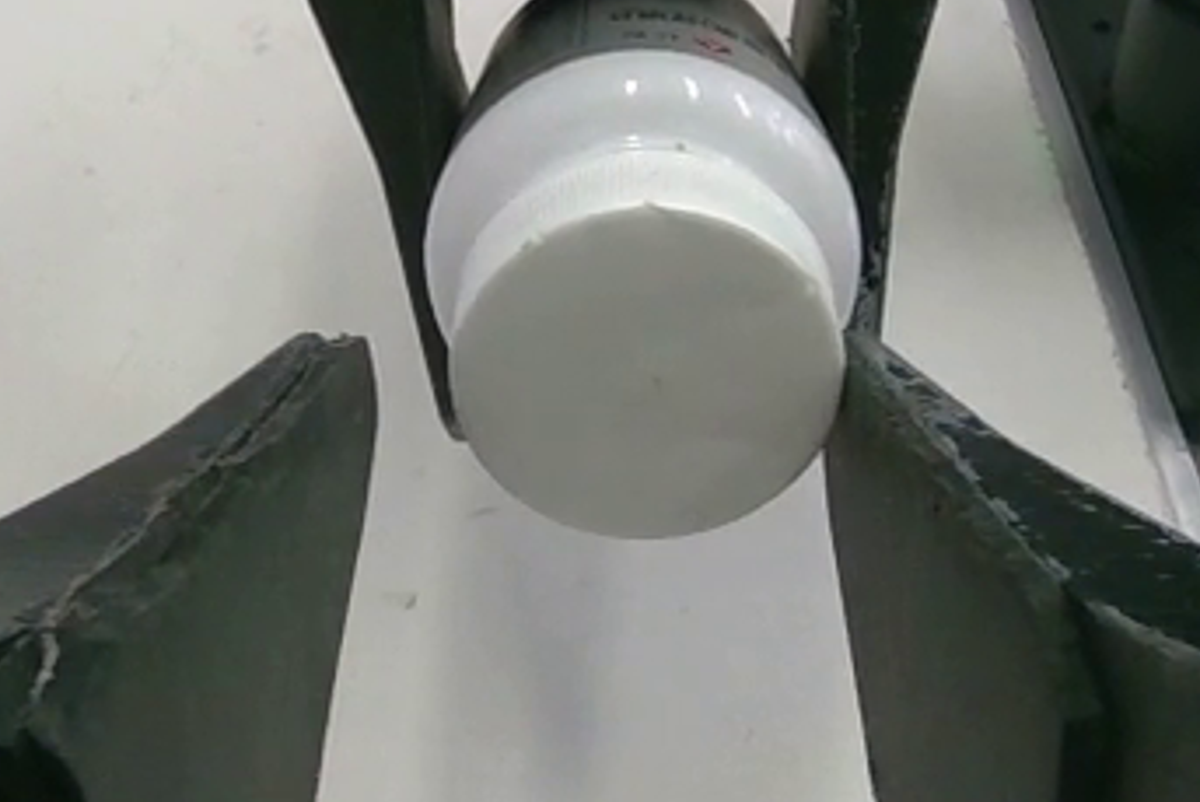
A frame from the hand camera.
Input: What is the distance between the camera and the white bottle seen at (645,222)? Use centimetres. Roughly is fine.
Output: 13 centimetres.
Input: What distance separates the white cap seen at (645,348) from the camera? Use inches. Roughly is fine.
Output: 5 inches.
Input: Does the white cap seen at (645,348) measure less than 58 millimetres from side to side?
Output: Yes.
